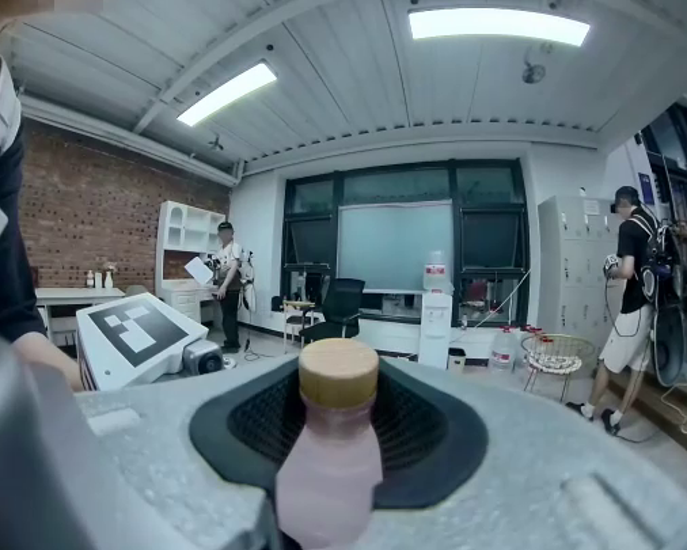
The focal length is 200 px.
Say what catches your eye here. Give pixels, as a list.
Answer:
- small container [329, 456]
- tan cap [337, 372]

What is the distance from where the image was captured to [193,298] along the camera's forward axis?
2.334 metres

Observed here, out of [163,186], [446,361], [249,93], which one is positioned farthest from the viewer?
[163,186]

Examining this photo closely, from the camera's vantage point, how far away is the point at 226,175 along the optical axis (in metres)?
2.822

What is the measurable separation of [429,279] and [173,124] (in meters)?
3.679

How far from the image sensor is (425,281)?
2.109 metres

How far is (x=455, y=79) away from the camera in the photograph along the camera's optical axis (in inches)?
50.23

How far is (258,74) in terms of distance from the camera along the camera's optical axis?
1.036 meters

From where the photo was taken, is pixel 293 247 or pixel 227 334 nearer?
pixel 227 334

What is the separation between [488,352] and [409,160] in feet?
8.612

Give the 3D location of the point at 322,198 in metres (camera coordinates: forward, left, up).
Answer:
(3.117, 0.338, 1.208)

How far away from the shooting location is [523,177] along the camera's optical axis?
193.0 centimetres

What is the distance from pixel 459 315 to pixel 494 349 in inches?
25.11

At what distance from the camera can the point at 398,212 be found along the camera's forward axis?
2.684 m

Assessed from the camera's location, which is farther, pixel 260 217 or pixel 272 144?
pixel 260 217

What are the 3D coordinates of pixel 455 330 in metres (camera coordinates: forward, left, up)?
(2.237, -1.316, -0.676)

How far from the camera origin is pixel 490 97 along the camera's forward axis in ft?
4.531

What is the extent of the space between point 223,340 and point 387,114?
356.5cm
